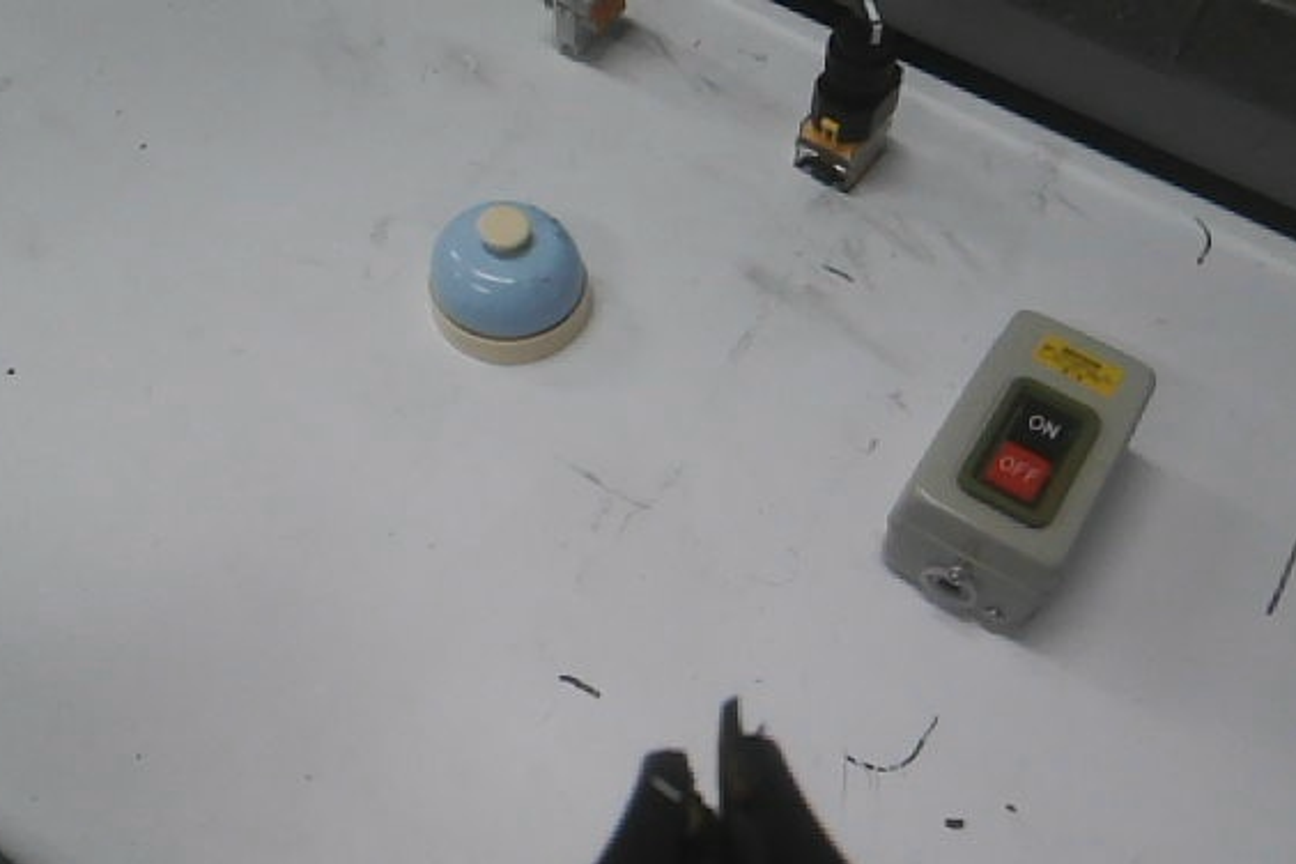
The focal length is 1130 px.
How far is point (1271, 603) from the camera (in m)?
0.41
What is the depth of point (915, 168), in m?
0.50
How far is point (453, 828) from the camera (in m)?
0.35
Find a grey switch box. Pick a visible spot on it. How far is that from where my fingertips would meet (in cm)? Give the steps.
Where the fingertips would meet: pixel (723, 835), depth ≈ 11.7 cm
Grey switch box: pixel (989, 518), depth ≈ 36.1 cm
Ahead = object depth − fingertip depth = 36.1 − 11.7 = 24.4 cm
Right of the fingertips ≈ 9.1 cm
Down from the fingertips ≈ -3.4 cm
Straight-line distance = √(ahead² + right² + down²) = √(24.4² + 9.1² + (-3.4)²) = 26.3 cm
